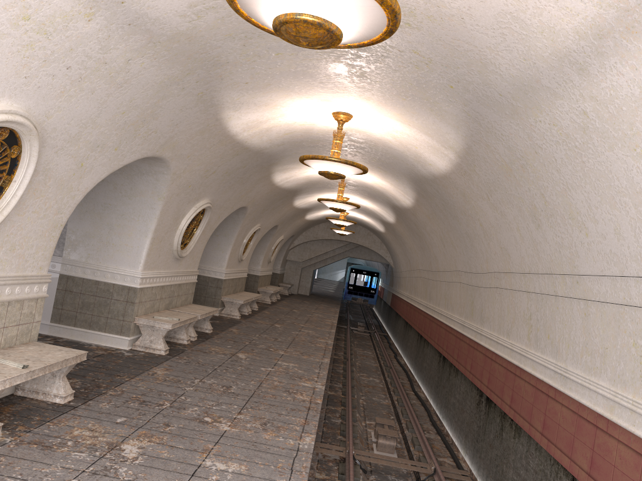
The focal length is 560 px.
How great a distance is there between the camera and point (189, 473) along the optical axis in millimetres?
4491

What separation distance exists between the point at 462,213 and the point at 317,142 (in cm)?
283

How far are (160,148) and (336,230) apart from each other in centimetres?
1532

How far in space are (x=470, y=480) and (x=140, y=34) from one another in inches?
291

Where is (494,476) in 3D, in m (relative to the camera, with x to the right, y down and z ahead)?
(2.43, 3.30, 7.77)

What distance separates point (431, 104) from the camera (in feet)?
20.5

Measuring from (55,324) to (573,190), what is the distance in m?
7.63

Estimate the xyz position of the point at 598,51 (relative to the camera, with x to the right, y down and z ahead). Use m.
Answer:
(1.72, -1.17, 3.45)

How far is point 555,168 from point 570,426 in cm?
254

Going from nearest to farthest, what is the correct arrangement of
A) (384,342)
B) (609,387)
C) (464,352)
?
(609,387), (464,352), (384,342)

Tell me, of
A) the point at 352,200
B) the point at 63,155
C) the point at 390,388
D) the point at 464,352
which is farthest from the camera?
the point at 352,200

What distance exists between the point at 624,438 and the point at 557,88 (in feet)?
9.27

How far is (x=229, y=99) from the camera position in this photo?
22.4ft

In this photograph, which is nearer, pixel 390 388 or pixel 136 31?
pixel 136 31

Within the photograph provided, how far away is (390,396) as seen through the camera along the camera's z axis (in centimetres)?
1396

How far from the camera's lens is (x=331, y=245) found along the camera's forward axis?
1105 inches

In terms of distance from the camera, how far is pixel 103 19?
13.8ft

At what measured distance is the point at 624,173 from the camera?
404 centimetres

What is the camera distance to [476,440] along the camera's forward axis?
8.99 meters

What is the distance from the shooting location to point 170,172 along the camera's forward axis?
7923 mm

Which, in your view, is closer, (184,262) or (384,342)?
(184,262)

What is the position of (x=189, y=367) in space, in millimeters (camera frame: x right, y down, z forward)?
(-1936, 1871, 8194)
